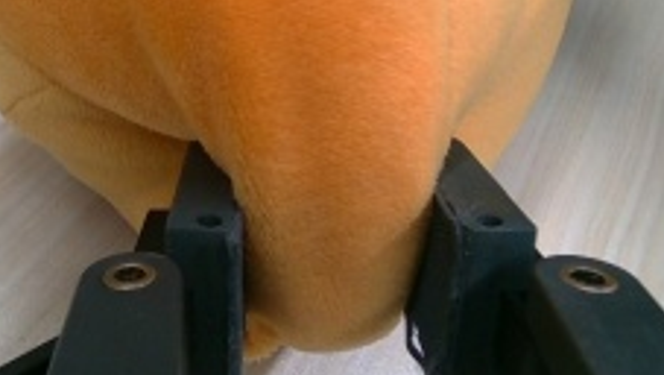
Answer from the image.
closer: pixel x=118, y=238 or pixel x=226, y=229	pixel x=226, y=229
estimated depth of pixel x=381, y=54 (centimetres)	7
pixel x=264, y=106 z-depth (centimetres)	7
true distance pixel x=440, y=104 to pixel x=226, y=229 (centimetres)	3
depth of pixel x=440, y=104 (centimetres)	8
